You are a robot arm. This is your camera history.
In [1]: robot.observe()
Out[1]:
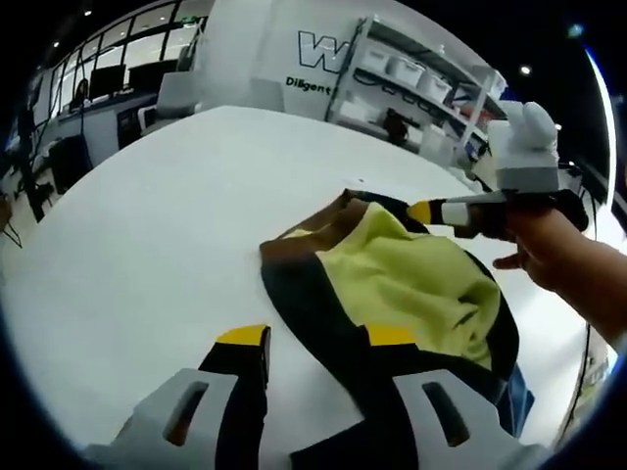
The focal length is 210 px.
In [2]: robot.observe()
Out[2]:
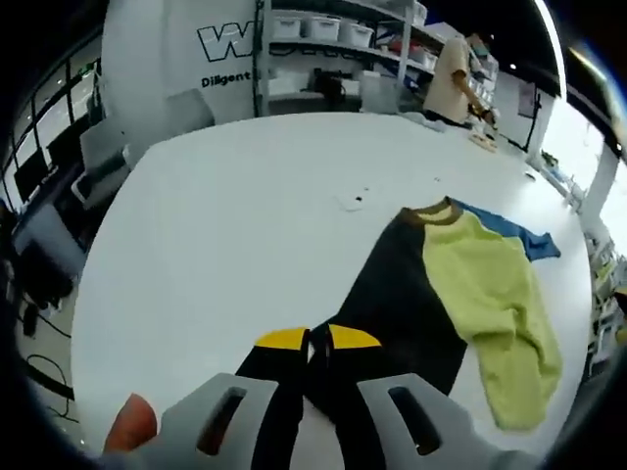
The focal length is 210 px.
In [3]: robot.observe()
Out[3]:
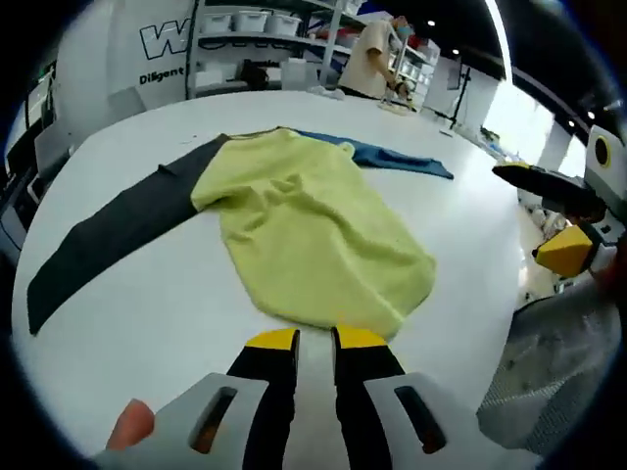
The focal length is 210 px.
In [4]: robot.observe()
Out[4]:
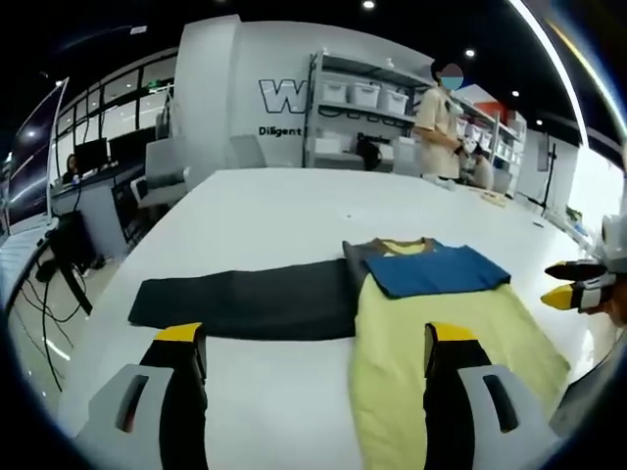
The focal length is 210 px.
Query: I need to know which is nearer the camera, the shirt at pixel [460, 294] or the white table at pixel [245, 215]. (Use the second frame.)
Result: The shirt
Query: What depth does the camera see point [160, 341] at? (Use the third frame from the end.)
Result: 13.9 cm
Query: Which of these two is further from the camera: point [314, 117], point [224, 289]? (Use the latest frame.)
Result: Point [314, 117]
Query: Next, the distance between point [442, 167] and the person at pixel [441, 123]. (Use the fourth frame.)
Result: 31.6 cm
